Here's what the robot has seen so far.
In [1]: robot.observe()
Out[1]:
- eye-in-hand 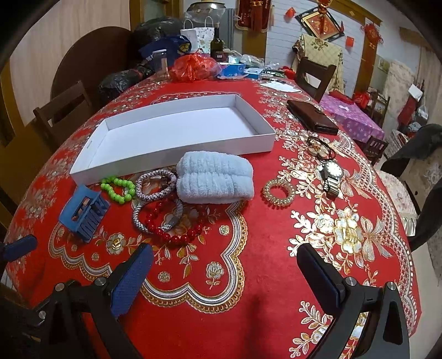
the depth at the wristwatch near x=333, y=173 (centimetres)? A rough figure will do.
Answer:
~22 cm.
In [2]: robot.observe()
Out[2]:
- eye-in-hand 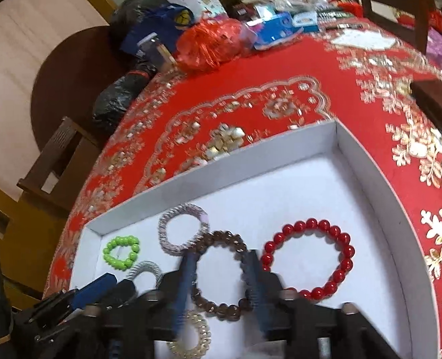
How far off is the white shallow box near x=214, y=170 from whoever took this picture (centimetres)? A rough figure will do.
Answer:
~20 cm.
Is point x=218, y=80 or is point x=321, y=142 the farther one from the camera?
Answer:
Point x=218, y=80.
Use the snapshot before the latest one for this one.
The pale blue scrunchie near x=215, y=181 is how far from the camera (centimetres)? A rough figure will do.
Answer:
~16 cm.
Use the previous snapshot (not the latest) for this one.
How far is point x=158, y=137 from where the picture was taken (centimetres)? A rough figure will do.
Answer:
~29 cm.
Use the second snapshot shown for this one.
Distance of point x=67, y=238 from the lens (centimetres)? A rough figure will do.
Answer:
~34 cm.
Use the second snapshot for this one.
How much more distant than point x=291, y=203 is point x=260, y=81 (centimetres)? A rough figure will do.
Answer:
~17 cm.
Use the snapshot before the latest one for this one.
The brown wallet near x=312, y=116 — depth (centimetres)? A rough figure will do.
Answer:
~34 cm.
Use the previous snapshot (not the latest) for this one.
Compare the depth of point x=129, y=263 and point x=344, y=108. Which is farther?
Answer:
Point x=344, y=108.
